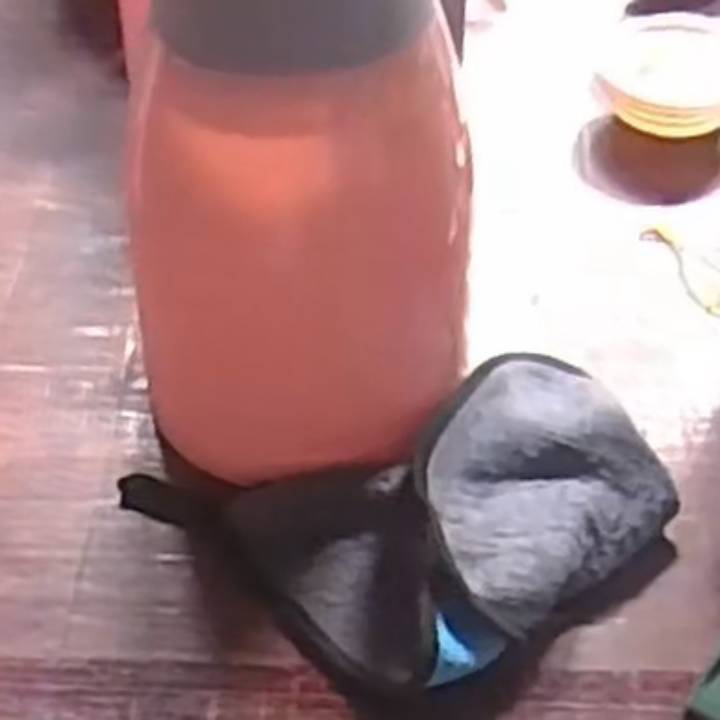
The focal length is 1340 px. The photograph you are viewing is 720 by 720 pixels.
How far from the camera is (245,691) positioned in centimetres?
47.4

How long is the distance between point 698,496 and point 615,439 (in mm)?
42

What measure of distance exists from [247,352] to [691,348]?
0.21m

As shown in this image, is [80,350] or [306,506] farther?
[80,350]

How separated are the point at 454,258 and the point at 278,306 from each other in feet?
0.24

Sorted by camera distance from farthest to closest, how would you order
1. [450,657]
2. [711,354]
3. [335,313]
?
[711,354]
[335,313]
[450,657]

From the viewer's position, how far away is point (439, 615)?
1.490 ft

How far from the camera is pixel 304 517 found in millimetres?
527

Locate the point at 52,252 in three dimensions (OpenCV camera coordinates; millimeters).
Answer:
(-152, -53, 655)

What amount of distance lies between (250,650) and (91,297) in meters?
0.21

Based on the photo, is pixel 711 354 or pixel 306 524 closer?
pixel 306 524

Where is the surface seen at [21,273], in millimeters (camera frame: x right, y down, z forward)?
(-165, -43, 643)

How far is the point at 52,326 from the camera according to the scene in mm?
614

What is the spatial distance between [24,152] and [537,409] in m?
0.34

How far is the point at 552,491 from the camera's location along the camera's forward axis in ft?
1.69

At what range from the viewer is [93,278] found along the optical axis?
63.7 centimetres

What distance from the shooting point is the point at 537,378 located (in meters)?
0.55

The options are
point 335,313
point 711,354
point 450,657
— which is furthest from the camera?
point 711,354

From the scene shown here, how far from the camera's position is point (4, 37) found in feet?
2.62

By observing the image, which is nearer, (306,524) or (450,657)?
(450,657)

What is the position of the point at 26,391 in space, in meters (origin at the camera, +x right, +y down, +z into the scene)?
(-0.148, 0.014, 0.583)

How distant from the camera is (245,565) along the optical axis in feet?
1.68

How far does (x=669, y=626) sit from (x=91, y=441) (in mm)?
244
